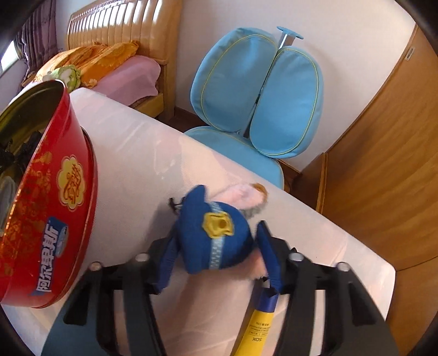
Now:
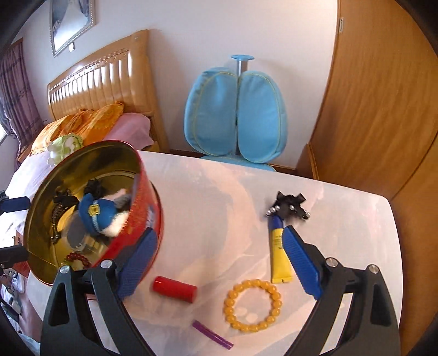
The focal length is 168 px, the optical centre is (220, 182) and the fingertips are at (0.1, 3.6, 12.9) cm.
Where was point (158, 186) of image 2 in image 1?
[102, 162]
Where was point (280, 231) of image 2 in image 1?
[266, 317]
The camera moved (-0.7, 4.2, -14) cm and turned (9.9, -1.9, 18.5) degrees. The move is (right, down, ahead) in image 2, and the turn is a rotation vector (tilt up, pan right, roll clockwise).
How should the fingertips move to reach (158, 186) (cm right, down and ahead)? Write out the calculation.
Same point in image 1: (102, 162)
Lens distortion: too large to triangulate
Estimated depth ≈ 30.2 cm
Right of the camera ≈ -11.8 cm
Down from the camera ≈ 0.7 cm
Offset = (right, down, depth) - fingertips = (-11.8, 0.7, 30.2) - (0.1, 3.6, 12.9) = (-11.9, -2.9, 17.3) cm
Between the fingers? no
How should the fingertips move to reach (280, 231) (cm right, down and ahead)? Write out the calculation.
Same point in image 1: (266, 317)
Lens distortion: too large to triangulate
Estimated depth ≈ 22.2 cm
Right of the camera ≈ 8.5 cm
Down from the camera ≈ 7.0 cm
Offset = (right, down, depth) - fingertips = (8.5, 7.0, 22.2) - (0.1, 3.6, 12.9) = (8.4, 3.4, 9.3) cm
Between the fingers? no
